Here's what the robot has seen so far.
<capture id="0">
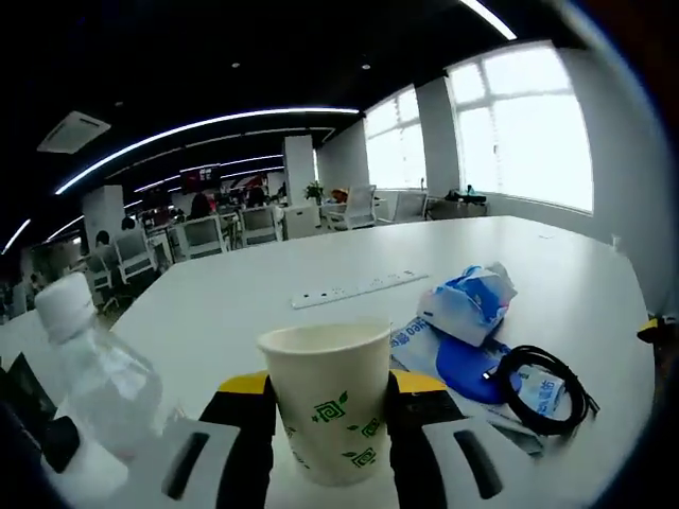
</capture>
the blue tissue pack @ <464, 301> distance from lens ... 22 cm.
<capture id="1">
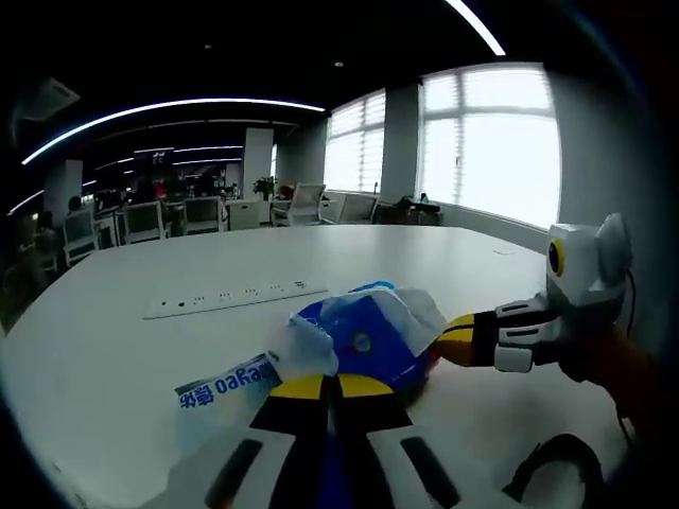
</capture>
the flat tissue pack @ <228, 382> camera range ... 14 cm.
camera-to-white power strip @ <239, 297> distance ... 32 cm.
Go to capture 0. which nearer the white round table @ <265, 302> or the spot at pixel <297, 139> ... The white round table @ <265, 302>.
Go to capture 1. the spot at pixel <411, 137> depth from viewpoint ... 228 cm.
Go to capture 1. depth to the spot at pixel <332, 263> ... 50 cm.
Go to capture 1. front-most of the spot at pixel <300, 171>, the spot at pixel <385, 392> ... The spot at pixel <385, 392>.
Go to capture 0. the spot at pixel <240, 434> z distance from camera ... 5 cm.
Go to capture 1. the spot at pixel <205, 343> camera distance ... 21 cm.
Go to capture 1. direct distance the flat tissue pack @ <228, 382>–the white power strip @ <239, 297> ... 20 cm.
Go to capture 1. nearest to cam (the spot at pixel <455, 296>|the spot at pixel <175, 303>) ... The spot at pixel <175, 303>.
